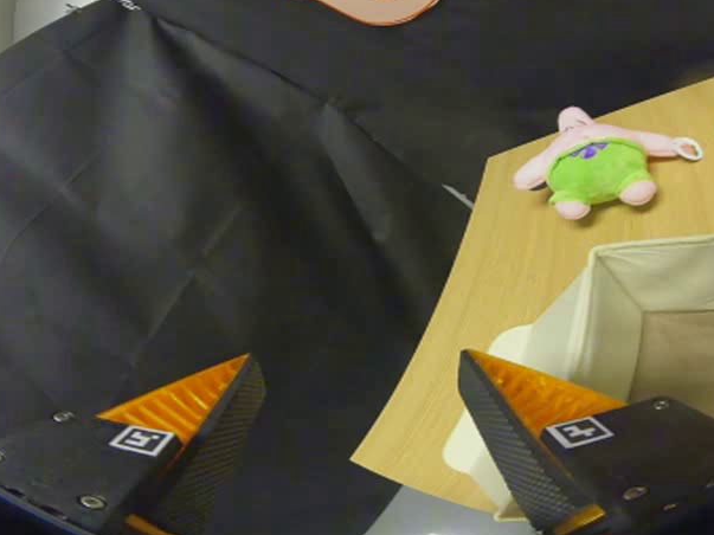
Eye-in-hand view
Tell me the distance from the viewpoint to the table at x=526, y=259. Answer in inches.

19.6 in

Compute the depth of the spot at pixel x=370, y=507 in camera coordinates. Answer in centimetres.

92.0 cm

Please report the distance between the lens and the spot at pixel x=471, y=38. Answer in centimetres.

59.9 cm

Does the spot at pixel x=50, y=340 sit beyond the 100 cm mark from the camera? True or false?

false

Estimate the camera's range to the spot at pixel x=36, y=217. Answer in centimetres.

55.7 cm

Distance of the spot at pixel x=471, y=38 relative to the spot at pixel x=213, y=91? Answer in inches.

25.1 in

